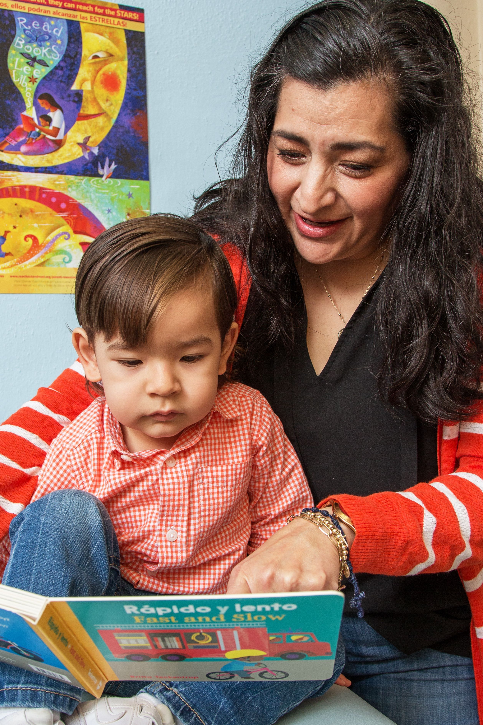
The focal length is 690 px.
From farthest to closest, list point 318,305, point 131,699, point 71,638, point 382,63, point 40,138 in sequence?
point 40,138, point 318,305, point 382,63, point 131,699, point 71,638

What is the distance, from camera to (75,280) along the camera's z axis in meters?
1.11

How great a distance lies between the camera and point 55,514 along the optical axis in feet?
2.57

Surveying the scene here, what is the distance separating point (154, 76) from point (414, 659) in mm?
1636

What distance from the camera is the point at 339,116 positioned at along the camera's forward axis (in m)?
0.95

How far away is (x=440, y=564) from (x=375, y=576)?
23 cm

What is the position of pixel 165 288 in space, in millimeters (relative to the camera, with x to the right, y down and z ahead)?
(-97, -94, 882)

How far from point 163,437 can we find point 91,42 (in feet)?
4.41

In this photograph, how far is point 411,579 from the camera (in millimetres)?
1010

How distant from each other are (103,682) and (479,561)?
19.4 inches

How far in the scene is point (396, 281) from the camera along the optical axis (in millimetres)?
1053

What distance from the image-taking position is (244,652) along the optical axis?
2.03ft

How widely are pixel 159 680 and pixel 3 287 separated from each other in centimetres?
128

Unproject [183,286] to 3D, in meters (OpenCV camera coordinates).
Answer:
(-0.08, -0.10, 0.90)

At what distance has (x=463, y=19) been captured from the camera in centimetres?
225

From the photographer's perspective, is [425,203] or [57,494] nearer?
[57,494]

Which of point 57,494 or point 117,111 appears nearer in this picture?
point 57,494

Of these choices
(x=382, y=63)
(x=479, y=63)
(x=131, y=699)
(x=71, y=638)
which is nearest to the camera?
(x=71, y=638)

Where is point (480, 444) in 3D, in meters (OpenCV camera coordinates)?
(0.33, 0.12, 0.98)

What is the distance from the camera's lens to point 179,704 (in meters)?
0.78

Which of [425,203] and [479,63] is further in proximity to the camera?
[479,63]

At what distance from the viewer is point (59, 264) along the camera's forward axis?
6.01 ft

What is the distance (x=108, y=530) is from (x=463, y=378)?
52cm
